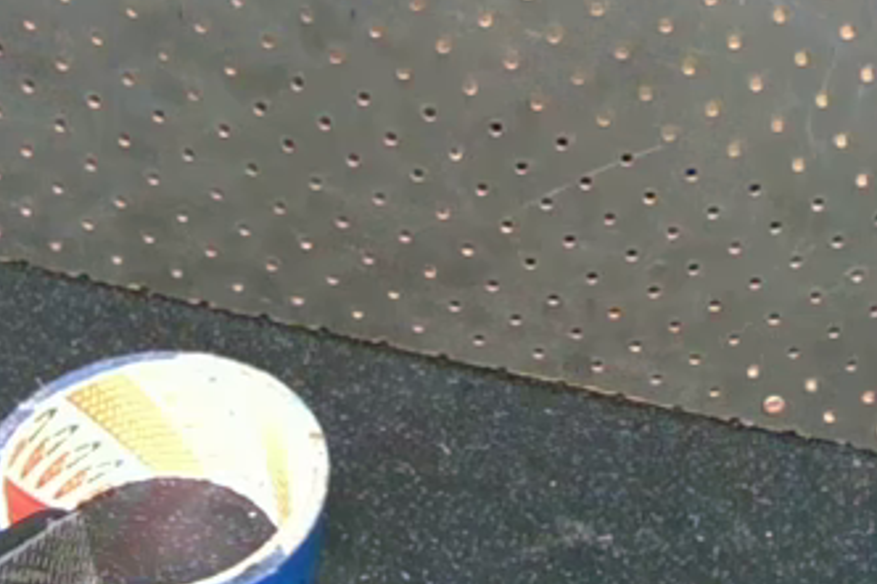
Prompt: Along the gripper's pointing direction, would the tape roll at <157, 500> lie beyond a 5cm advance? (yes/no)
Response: yes

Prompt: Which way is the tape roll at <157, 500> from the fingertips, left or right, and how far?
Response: 12.2cm to the left.

